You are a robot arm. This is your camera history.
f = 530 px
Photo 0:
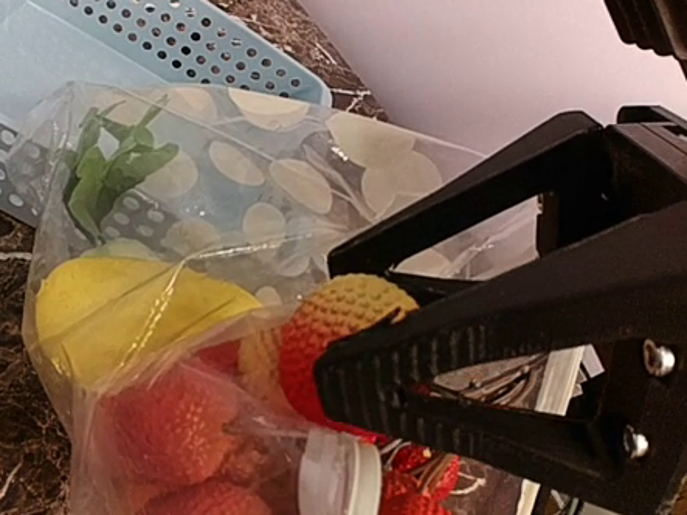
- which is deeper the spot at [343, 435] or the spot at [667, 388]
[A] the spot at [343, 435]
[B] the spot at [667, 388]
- A
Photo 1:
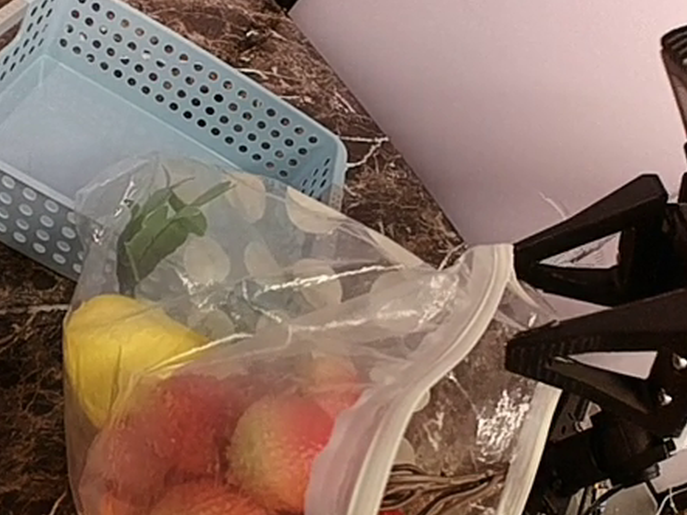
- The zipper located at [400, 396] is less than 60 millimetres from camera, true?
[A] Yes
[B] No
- B
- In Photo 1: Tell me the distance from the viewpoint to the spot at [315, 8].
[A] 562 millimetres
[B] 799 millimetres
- B
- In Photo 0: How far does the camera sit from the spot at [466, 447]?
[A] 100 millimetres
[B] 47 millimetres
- A
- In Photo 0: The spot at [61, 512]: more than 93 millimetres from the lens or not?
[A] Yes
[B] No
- A
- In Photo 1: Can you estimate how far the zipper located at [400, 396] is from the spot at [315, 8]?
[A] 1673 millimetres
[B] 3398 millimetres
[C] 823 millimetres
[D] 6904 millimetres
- C
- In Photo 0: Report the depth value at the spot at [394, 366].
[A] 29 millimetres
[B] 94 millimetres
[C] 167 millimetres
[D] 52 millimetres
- B
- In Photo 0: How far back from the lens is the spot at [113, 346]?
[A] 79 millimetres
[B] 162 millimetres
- B
